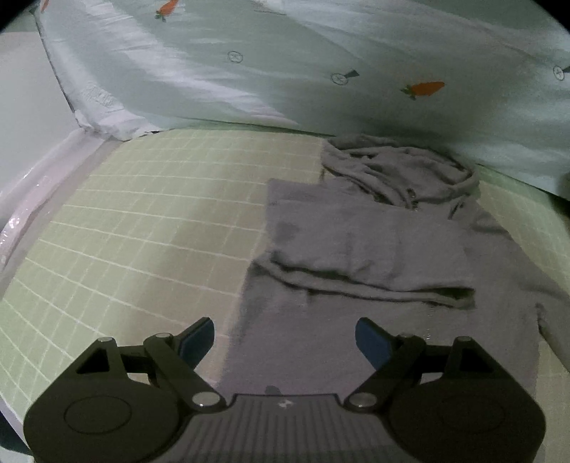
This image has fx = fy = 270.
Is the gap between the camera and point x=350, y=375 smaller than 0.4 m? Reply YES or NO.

YES

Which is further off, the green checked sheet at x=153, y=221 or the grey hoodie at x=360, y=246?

the green checked sheet

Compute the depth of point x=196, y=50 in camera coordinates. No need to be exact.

0.37 m

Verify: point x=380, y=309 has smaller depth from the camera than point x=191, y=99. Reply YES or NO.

YES

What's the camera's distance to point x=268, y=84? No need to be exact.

0.41 m

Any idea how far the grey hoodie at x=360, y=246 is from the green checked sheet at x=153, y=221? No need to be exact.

0.28 m

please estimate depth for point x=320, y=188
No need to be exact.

0.35 m

